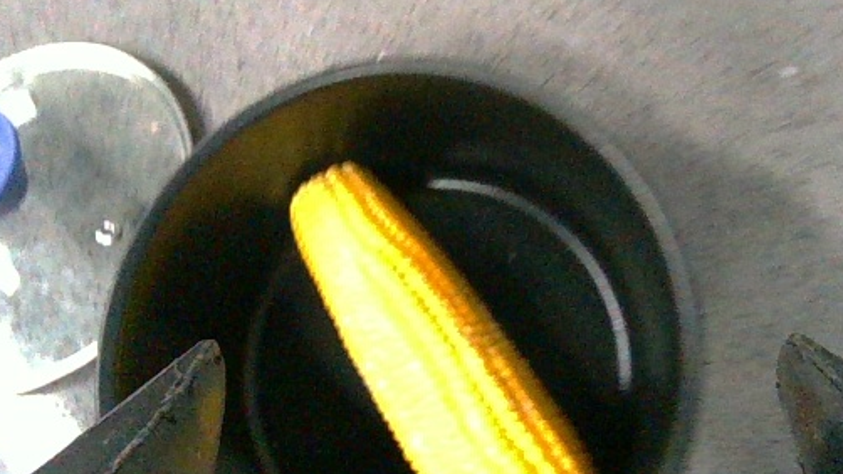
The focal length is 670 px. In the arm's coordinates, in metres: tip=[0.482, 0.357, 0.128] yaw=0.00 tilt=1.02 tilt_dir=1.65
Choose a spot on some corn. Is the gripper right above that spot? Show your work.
Corn: pixel (497, 458)
Going straight down, the gripper lands at: (509, 457)
Gap right in the image ≈ -0.003 m
Gap up in the image ≈ 0.000 m
Image right, in the arm's axes = (cos(yaw), sin(yaw)) = (cos(0.00), sin(0.00)) = (1.000, 0.000)
Image up, in the arm's axes = (-sin(yaw), cos(yaw)) = (0.000, 1.000)
Move = gap right * image right + gap up * image up = -0.003 * (1.000, 0.000) + 0.000 * (0.000, 1.000) = (-0.003, 0.000) m
Goal = tip + move = (0.482, 0.357) + (-0.003, 0.000) = (0.479, 0.357) m
Length of the move = sqrt((-0.003)^2 + 0.000^2) = 0.003 m
Lined up (within 0.02 m)? 0.003 < 0.02, so yes
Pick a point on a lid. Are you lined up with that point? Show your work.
Lid: pixel (12, 320)
Going straight down, the gripper lands at: (509, 457)
Gap right in the image ≈ -0.216 m
Gap up in the image ≈ 0.062 m
Image right, in the arm's axes = (cos(yaw), sin(yaw)) = (cos(0.00), sin(0.00)) = (1.000, 0.000)
Image up, in the arm's axes = (-sin(yaw), cos(yaw)) = (0.000, 1.000)
Move = gap right * image right + gap up * image up = -0.216 * (1.000, 0.000) + 0.062 * (0.000, 1.000) = (-0.216, 0.062) m
Goal = tip + move = (0.482, 0.357) + (-0.216, 0.062) = (0.266, 0.419) m
Length of the move = sqrt((-0.216)^2 + 0.062^2) = 0.225 m
Lined up (within 0.02 m)? 0.225 >= 0.02, so no
